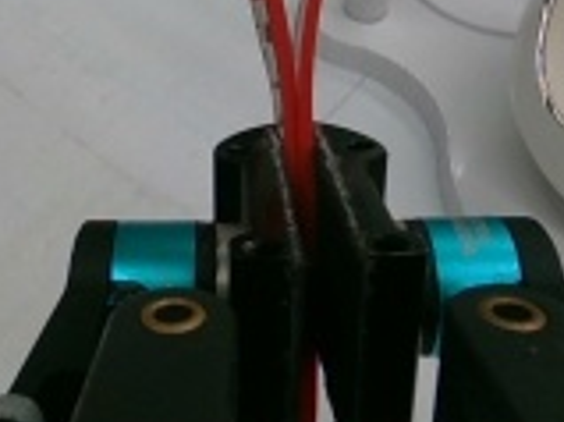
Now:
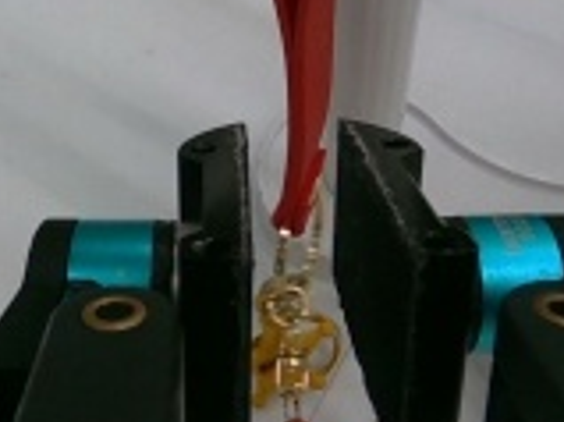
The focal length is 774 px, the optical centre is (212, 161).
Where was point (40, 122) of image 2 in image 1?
out of view
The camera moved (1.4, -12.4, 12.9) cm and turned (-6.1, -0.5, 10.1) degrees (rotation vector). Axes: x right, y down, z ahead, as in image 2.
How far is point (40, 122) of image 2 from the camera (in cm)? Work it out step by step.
Same point in image 1: out of view, so can't triangulate
Depth by eye ≈ 25.3 cm
